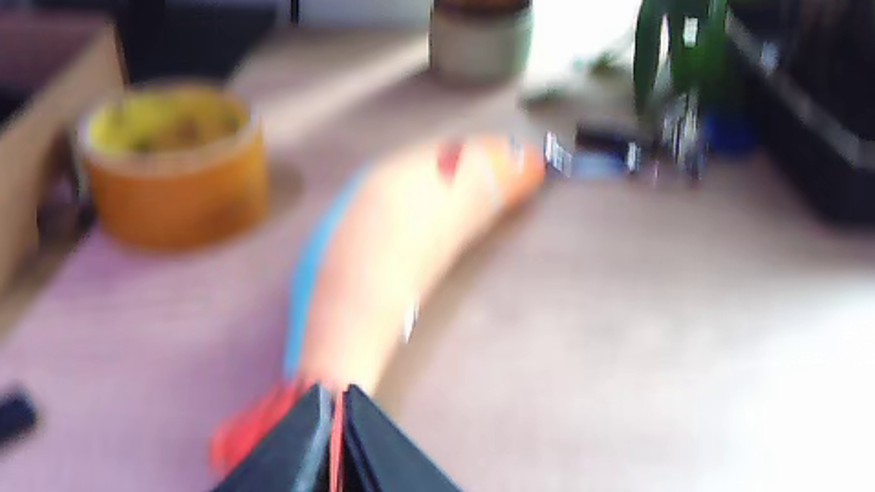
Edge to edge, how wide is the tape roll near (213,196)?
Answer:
8.0 cm.
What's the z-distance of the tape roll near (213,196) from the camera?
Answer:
37.9 cm.
